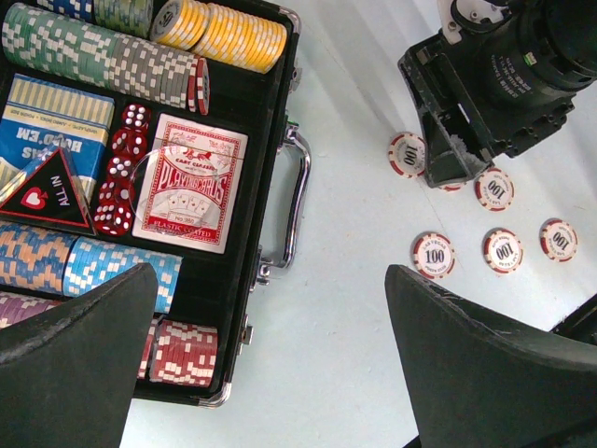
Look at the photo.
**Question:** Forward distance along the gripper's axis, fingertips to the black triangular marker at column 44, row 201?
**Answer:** 3.7 in ahead.

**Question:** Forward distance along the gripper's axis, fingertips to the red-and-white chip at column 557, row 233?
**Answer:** 6.1 in ahead.

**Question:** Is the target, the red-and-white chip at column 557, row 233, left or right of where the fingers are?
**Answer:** Pretty sure it's right.

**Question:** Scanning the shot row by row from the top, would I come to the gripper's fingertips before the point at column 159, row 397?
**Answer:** Yes.

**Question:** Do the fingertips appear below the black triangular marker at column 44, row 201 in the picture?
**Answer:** Yes.

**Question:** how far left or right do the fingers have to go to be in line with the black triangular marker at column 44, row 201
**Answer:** About 5.7 in left.

